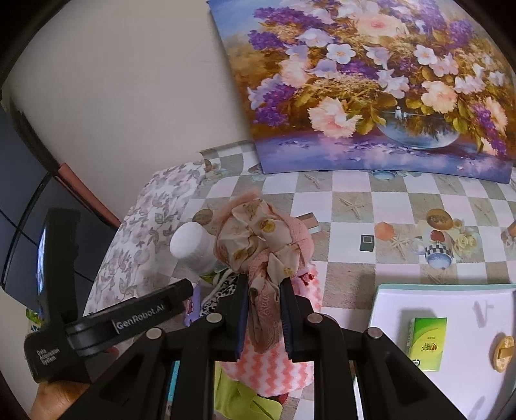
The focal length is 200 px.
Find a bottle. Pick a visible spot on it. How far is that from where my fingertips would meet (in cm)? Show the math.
Where the fingertips would meet: at (263, 282), depth ≈ 12.9 cm
Bottle: at (192, 247), depth ≈ 21.6 cm
Forward = object depth - fingertip depth = 21.6 - 12.9 = 8.7 cm
Right of the fingertips ≈ -8.0 cm
Down from the fingertips ≈ -1.4 cm
Distance = √(forward² + right² + down²) = √(8.7² + (-8.0)² + (-1.4)²) = 11.9 cm
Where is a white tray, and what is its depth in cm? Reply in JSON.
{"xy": [419, 300], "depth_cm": 17.3}
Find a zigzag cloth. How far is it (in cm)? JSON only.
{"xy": [271, 368], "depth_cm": 17.4}
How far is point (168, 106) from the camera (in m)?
0.427
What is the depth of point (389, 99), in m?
0.213
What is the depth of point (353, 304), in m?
0.212
